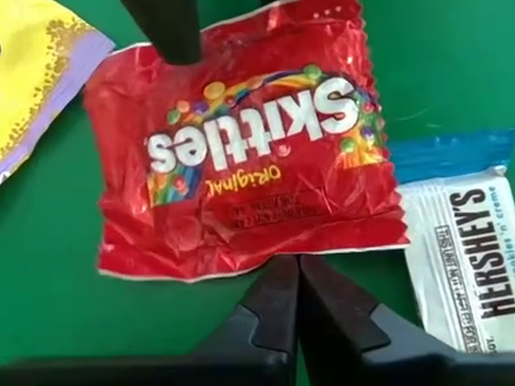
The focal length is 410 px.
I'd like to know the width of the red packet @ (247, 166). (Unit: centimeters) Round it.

7 cm

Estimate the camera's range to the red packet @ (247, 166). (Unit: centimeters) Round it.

10 cm

